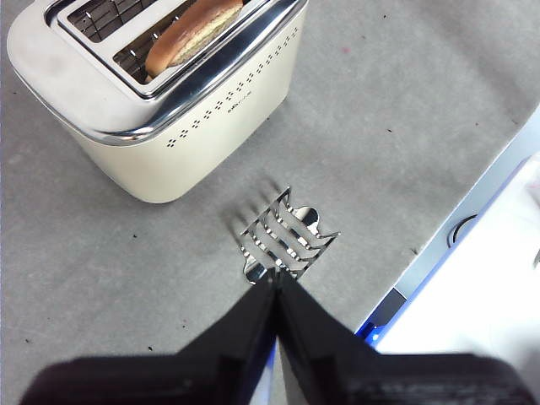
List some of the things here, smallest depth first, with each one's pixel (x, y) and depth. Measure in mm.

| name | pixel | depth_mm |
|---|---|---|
| cream toaster | [157, 138] | 296 |
| bread slice | [204, 20] | 303 |
| metal toast rack | [285, 237] | 457 |

